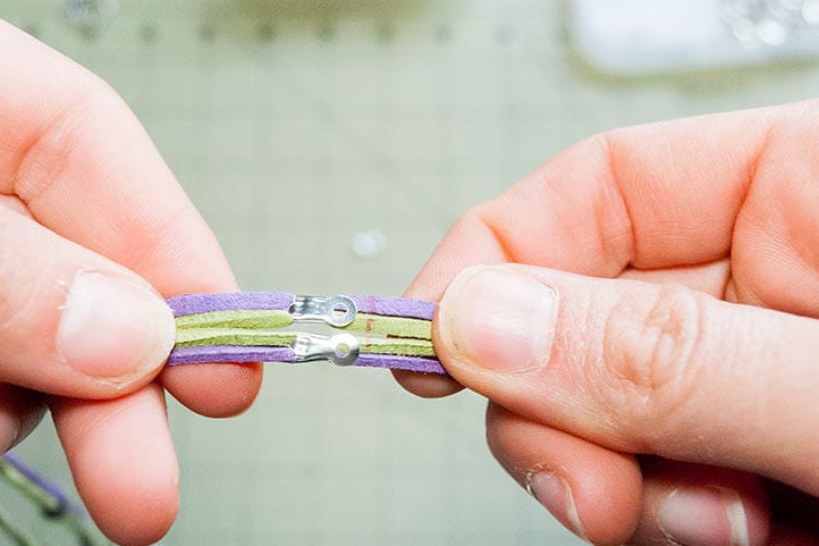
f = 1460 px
the green suede cord at <284, 336> distance to camera: 0.218 metres
